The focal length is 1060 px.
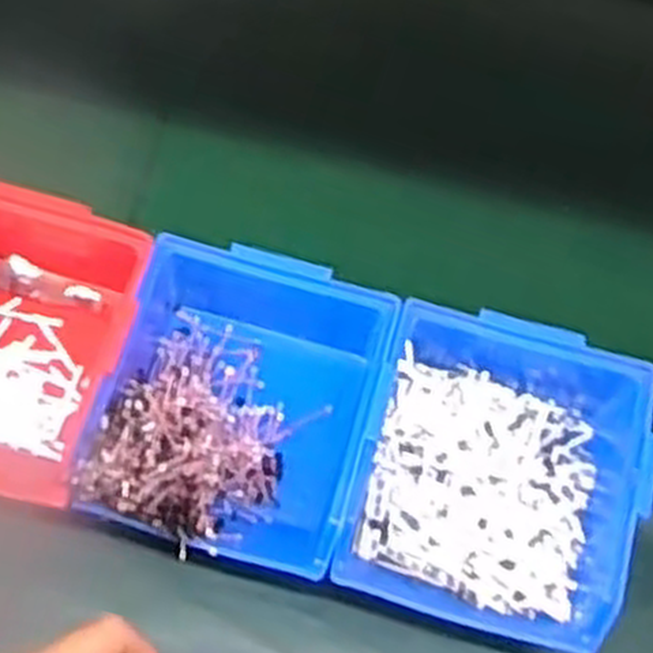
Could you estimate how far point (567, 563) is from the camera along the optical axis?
19.79 inches

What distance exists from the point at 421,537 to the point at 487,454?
0.051m

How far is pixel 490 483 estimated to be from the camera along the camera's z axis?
510 millimetres

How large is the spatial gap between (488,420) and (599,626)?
0.109 m

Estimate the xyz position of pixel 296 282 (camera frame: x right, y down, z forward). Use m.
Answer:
(-0.015, -0.020, 0.515)

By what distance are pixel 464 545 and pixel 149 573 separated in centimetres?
15.6

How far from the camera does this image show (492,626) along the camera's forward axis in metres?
0.478

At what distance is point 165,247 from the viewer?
0.503m

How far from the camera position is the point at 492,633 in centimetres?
47.6

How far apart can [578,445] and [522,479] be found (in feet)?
0.129

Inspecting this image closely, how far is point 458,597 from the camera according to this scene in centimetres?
48.5

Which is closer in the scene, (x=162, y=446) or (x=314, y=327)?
(x=162, y=446)

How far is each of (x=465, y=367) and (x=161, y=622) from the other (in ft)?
0.643

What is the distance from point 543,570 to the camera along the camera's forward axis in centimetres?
49.7

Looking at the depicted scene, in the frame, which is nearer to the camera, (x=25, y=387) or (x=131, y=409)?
(x=131, y=409)

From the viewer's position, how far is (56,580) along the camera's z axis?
512 mm

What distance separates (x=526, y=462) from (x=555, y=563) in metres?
0.049

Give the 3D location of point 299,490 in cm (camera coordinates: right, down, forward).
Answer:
(-1.3, 8.1, 52.2)

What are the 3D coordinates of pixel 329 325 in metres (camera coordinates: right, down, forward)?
(0.001, 0.000, 0.527)

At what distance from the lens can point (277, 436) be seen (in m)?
0.524
